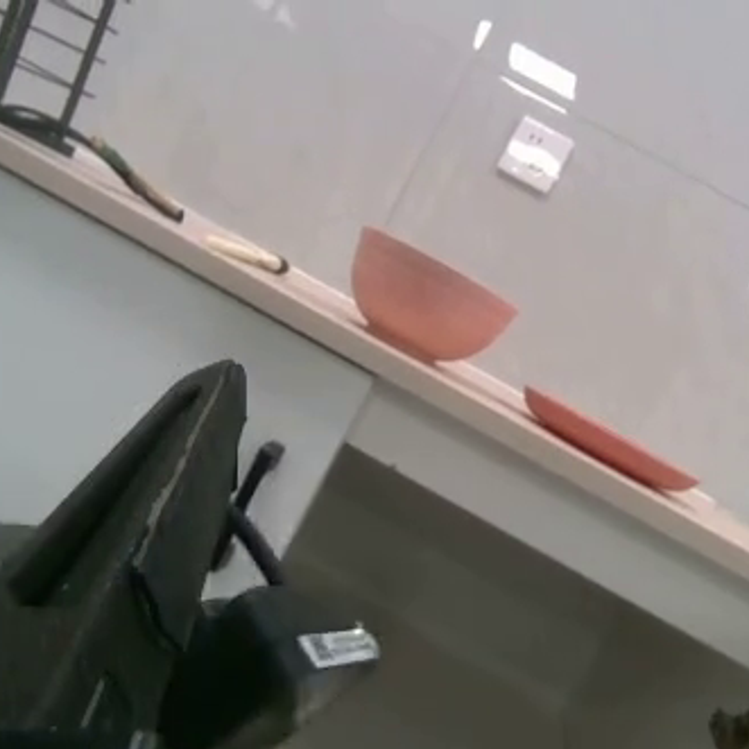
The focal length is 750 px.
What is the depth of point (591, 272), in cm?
109.8
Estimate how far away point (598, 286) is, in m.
1.099
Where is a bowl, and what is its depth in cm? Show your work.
Location: (435, 315)
Edges: (354, 268), (490, 344)
Size in pixels = √((490 - 354)² + (344 - 268)²) = 156 px
Real size ≈ 12.7 cm
Distance from the camera = focal length · real size / size in pixels = 750 · 12.7 / 156 = 61.1 cm
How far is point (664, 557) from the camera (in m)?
0.519
